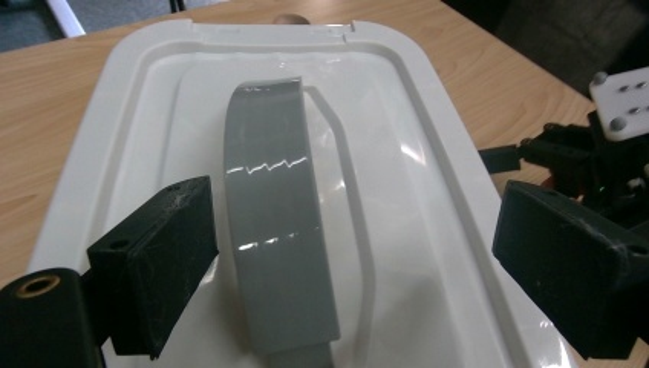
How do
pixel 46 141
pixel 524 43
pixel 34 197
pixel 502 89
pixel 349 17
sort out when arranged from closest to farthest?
pixel 34 197 < pixel 46 141 < pixel 502 89 < pixel 349 17 < pixel 524 43

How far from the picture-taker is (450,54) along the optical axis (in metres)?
0.44

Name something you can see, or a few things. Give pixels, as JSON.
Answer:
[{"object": "grey handle", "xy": [279, 223]}]

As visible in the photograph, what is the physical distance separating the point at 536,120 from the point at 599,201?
0.686 feet

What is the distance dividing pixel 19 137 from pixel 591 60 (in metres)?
1.40

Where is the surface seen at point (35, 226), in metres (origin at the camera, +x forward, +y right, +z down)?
(0.246, -0.216, 0.031)

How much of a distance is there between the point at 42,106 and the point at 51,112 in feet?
0.04

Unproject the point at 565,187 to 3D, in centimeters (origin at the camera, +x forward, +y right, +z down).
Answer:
(25.0, 18.3, 0.3)

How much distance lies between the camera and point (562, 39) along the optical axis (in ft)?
3.62

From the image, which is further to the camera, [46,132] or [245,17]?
[245,17]

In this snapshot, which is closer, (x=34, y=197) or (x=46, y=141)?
(x=34, y=197)

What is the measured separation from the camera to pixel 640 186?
19.6cm

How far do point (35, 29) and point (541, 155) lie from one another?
1.85 metres

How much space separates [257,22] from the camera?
430mm

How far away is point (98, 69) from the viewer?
0.35 m

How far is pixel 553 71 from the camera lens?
45.79 inches

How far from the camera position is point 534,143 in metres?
0.26

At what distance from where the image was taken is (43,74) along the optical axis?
33.4 cm
